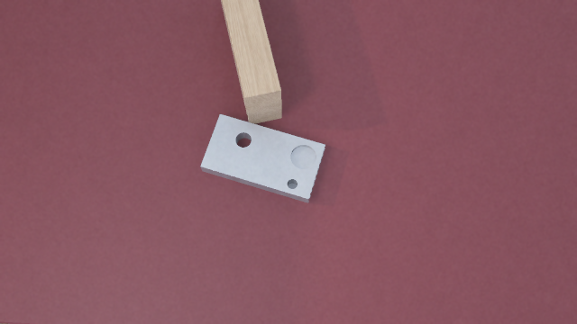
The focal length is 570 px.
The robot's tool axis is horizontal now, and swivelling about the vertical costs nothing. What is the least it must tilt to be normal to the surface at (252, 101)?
1 degree.
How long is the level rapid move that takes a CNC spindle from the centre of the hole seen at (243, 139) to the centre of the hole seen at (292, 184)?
0.100 meters.
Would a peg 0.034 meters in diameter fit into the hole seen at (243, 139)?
No.
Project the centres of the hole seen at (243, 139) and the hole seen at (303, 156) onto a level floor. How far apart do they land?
0.093 meters.
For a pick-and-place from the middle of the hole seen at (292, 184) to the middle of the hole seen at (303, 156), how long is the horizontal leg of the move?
0.045 meters.
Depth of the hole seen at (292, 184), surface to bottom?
0.023 meters.
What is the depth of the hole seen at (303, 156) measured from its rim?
0.008 meters.
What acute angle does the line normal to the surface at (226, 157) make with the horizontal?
90 degrees.
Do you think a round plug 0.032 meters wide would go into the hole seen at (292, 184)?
No.
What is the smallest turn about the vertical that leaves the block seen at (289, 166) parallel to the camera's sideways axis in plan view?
17 degrees.
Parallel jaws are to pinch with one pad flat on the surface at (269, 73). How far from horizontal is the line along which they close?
90 degrees.
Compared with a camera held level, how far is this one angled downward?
73 degrees.
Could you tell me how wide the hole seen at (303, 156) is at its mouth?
0.038 meters.
